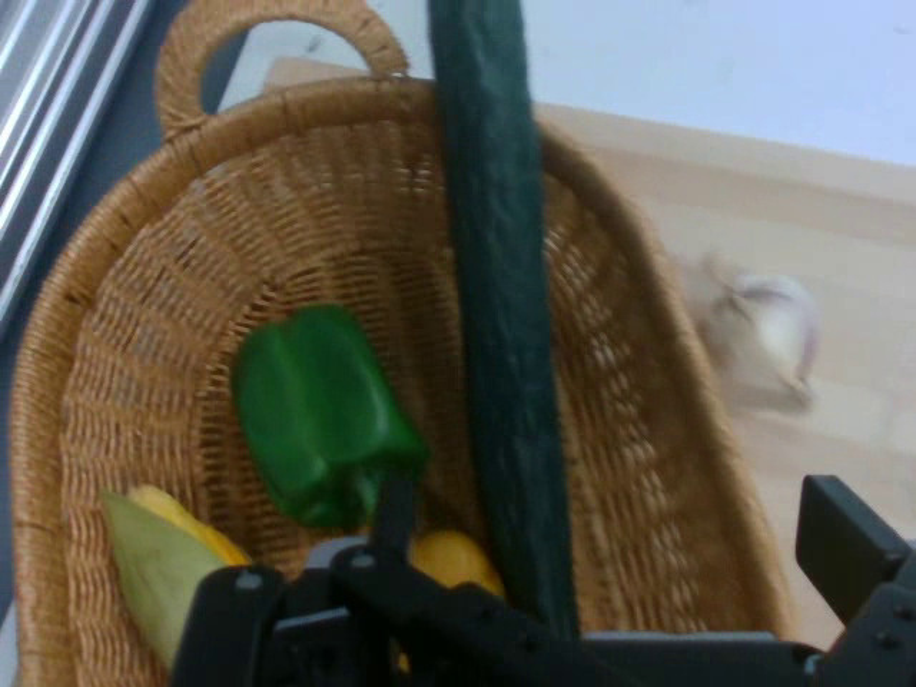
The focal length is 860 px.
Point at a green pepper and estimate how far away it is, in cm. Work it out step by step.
Position in the image: (325, 428)
Opposite edges: (253, 457), (386, 384)
Size in pixels = √((386 − 253)² + (457 − 384)²) = 152 px
True size ≈ 5.9 cm
Distance = focal length × true size ÷ size in pixels = 860 × 5.9 ÷ 152 = 33.4 cm
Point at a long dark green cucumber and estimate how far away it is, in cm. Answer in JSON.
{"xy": [478, 36], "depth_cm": 32.9}
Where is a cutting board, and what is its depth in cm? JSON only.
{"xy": [822, 218], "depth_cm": 42.8}
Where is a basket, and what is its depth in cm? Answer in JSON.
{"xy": [294, 199], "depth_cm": 41.0}
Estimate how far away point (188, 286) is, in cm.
39.8
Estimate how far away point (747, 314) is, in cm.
38.1
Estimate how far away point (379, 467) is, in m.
0.336
